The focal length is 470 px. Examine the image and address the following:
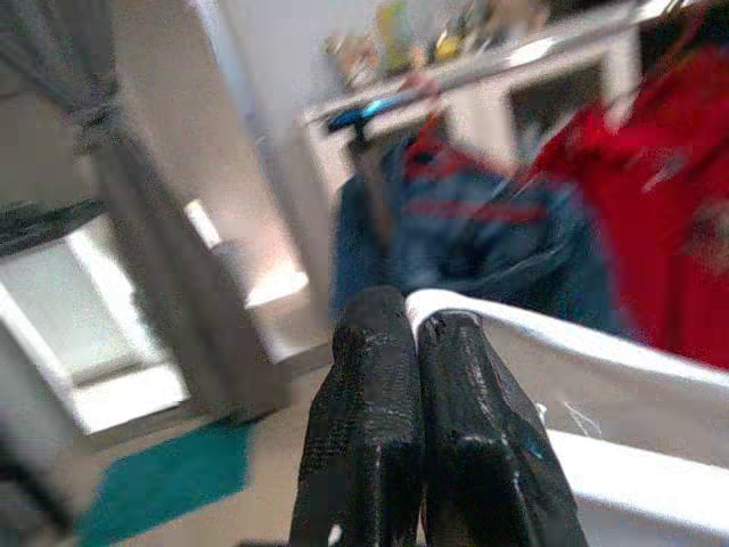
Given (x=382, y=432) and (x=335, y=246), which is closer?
(x=382, y=432)

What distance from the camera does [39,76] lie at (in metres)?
0.955

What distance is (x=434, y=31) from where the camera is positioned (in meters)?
1.110

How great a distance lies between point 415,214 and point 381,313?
0.505 metres

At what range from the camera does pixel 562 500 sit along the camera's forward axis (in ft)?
0.188

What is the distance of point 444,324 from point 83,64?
1.195m

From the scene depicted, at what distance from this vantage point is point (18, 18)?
0.915 m

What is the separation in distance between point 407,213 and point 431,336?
0.508 metres

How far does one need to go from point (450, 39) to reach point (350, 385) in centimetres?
120.9

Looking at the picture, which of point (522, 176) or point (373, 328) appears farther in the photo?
point (522, 176)

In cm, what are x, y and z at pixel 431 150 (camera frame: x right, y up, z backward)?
(7.8, 14.8, -55.9)

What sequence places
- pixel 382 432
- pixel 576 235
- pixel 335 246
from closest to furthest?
pixel 382 432, pixel 576 235, pixel 335 246

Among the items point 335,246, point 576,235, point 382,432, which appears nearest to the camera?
point 382,432

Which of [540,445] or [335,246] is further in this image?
[335,246]

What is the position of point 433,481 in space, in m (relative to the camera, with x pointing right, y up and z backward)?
(0.009, -0.028, -0.062)

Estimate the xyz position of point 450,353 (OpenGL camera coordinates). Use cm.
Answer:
(1.3, -1.3, -7.2)

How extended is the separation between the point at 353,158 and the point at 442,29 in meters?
0.772

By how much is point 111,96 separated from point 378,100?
2.716 feet

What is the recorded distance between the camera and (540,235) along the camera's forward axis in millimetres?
470

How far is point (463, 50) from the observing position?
109.6cm

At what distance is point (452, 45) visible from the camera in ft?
3.632

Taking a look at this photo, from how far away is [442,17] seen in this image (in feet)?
3.604

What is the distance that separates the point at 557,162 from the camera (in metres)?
0.652
